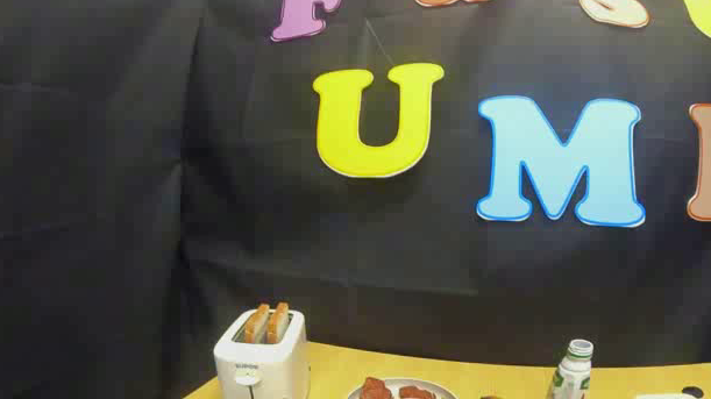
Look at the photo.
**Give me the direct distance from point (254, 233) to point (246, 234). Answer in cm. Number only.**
2.4

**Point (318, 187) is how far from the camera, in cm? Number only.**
82.1

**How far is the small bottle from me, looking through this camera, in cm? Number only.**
39.7

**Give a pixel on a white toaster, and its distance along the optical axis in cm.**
(263, 360), 43.9 cm

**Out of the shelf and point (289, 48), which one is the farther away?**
Shelf not visible

